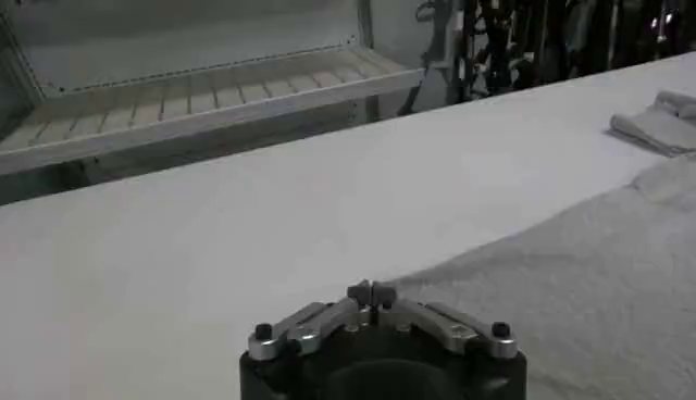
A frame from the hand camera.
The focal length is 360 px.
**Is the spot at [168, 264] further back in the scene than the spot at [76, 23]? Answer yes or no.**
no

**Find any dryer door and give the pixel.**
can't see any dryer door

